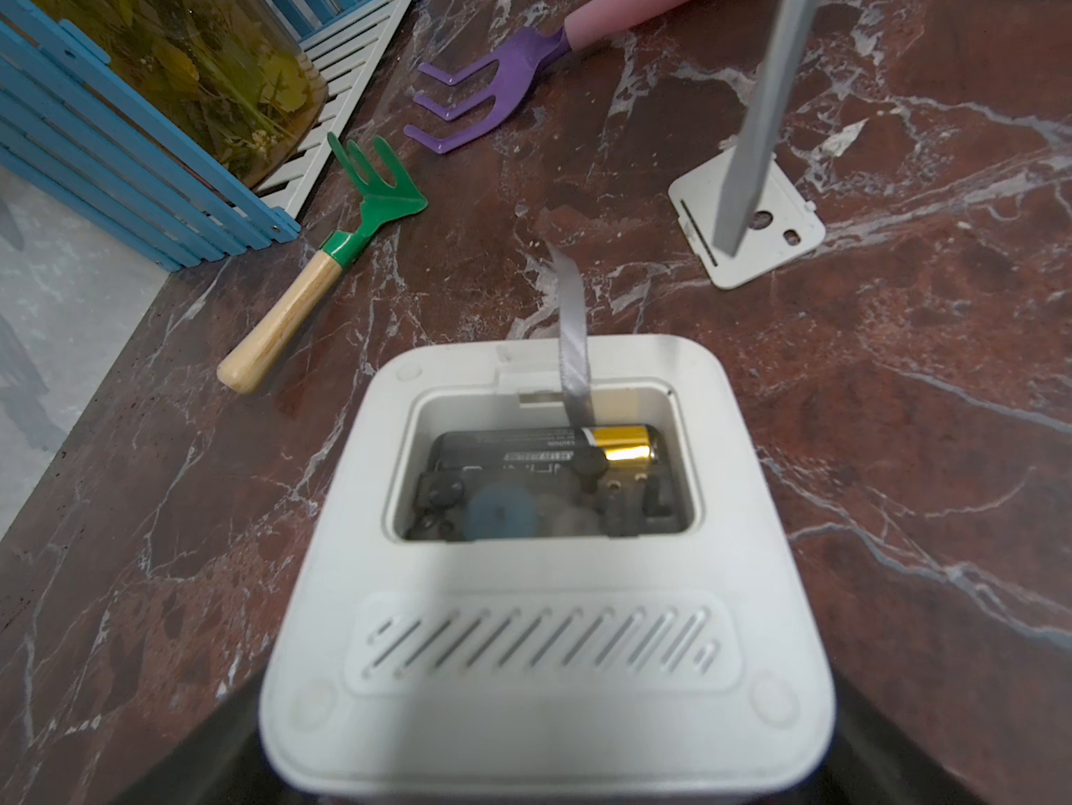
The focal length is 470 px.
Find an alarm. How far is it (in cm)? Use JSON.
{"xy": [530, 729], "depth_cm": 6.2}
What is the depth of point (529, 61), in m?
0.28
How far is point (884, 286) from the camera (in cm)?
14.0
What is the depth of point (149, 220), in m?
0.39
